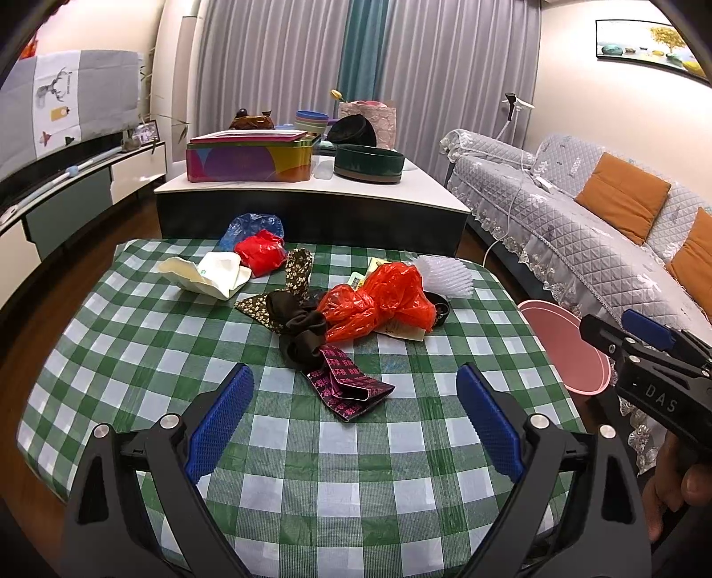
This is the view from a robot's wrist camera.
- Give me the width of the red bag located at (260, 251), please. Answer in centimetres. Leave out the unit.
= 6.7
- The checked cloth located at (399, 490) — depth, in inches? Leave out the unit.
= 6.8
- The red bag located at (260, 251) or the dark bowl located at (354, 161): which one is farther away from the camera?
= dark bowl
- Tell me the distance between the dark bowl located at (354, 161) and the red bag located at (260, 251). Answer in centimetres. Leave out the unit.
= 24.5
